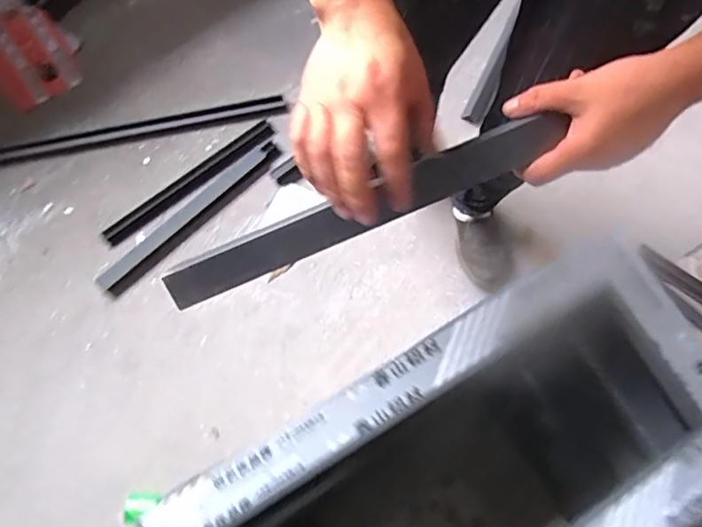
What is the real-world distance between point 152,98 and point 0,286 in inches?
20.72

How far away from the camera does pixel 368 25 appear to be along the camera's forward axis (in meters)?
0.393

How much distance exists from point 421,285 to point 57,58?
0.999 m

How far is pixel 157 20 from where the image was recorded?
4.386 ft

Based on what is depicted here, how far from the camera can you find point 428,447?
121.5cm

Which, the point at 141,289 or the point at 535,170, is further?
the point at 141,289

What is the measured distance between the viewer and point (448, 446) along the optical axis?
120.7 centimetres

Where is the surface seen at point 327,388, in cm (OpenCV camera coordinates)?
(-4.8, 25.2, 114.0)

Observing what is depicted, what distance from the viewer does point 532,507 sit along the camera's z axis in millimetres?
1117

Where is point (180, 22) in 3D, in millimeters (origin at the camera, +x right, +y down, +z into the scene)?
(-411, -580, 1356)

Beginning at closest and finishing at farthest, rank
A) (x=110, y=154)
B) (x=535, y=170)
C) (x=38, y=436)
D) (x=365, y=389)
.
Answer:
(x=535, y=170) < (x=365, y=389) < (x=38, y=436) < (x=110, y=154)

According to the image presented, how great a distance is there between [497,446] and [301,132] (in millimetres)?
1011

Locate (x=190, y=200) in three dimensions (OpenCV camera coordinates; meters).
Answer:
(-0.352, -0.139, 1.232)

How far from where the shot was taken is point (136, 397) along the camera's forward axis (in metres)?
1.152

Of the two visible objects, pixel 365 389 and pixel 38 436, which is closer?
pixel 365 389

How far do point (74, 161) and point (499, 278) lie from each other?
0.968 metres

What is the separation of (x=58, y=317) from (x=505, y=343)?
0.982m

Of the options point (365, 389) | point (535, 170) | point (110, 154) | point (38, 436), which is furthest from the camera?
point (110, 154)

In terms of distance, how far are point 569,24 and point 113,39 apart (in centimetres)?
107.9

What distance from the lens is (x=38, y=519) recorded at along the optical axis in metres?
1.120

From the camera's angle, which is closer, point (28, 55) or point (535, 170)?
point (535, 170)

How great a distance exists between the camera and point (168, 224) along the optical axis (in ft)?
4.005

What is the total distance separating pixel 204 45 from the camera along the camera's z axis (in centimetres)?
134.0
